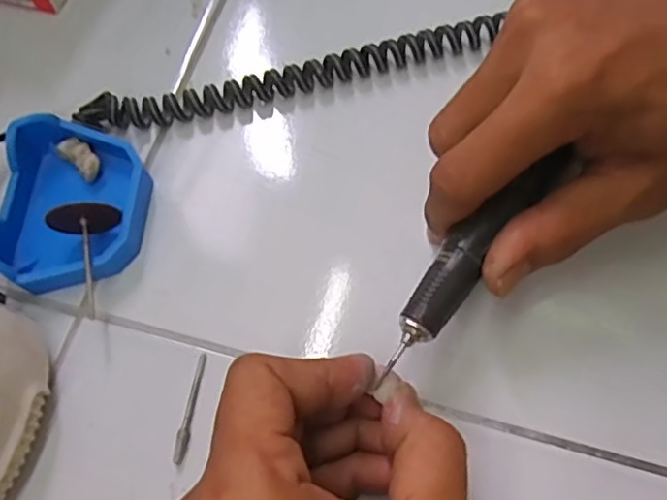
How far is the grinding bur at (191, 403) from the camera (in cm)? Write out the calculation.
Endpoints: (204, 352), (176, 466)
Real size ≈ 4.8 cm
Size in pixels = sqrt((204 - 176)^2 + (466 - 352)^2) = 117 px
Focal length ≈ 610 px
Distance = focal length * real size / size in pixels = 610 * 4.8 / 117 = 25.0 cm
